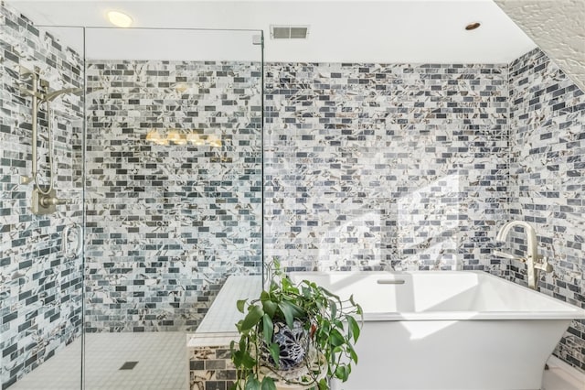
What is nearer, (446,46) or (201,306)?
(201,306)

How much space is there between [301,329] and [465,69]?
2.96m

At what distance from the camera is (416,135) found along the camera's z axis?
123 inches

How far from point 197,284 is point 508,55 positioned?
3.13 metres

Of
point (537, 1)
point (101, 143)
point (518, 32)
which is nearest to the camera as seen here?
point (537, 1)

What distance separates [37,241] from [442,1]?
2.84 metres

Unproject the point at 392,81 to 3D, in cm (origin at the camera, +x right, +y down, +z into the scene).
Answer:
(92, -104, 312)

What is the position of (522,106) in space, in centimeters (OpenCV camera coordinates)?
(203, -78, 299)

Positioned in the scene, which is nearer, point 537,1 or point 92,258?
point 537,1

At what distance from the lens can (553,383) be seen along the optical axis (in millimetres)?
2318

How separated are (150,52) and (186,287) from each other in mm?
1331

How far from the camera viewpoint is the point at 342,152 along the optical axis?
3.10 m

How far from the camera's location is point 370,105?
10.2ft

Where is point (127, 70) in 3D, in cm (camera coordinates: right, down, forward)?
(-90, -67, 185)

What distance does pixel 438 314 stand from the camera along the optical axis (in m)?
2.06

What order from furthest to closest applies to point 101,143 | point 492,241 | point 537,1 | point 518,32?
point 492,241 > point 518,32 > point 101,143 > point 537,1

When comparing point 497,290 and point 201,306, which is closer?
point 201,306

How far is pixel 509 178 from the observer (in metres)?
3.15

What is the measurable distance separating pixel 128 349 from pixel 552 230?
3089mm

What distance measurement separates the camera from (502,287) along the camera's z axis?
2.76 meters

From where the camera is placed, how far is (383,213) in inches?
123

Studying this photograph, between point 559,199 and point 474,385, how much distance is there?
1.54 m

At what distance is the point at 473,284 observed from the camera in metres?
2.98
